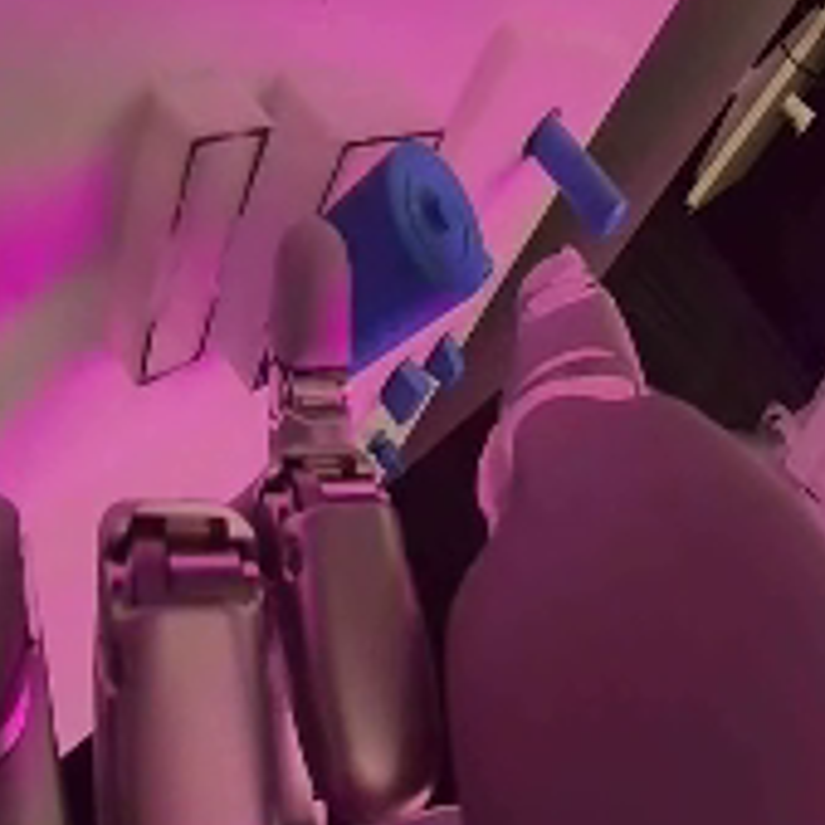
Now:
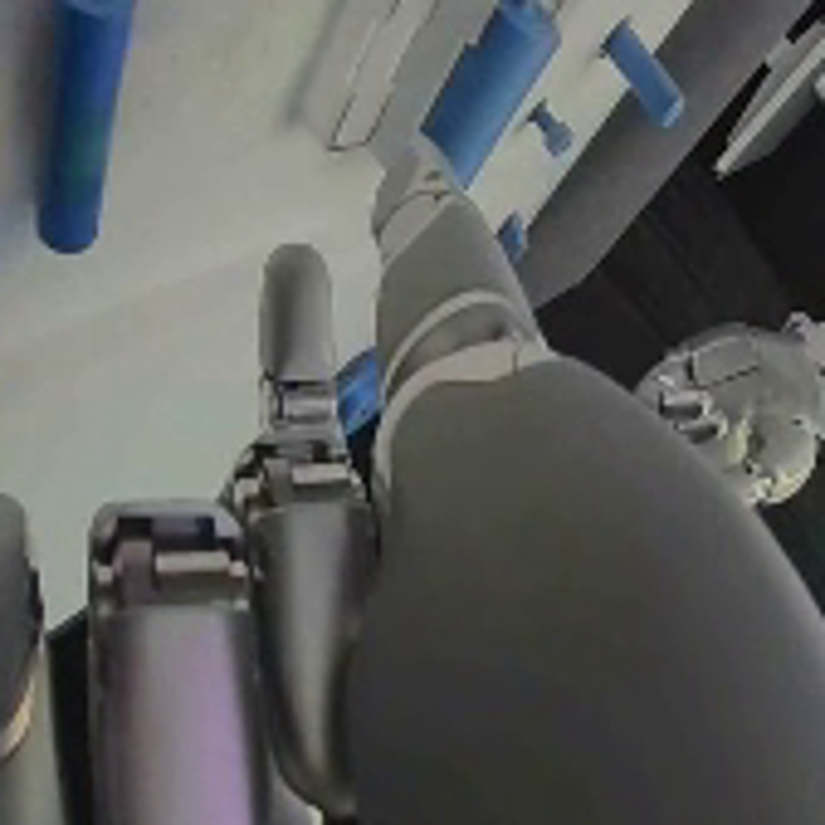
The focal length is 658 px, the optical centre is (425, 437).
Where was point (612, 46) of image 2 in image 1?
[536, 146]
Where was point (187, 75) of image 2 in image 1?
out of view
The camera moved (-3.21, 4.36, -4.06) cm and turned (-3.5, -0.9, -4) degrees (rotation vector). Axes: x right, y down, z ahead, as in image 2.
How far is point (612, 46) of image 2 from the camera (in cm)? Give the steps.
Match in image 1: (536, 146)
Lens distortion: too large to triangulate
Estimated depth ≈ 26.5 cm
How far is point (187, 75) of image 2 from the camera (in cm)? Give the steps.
Match in image 1: out of view, so can't triangulate
Estimated depth ≈ 13.4 cm
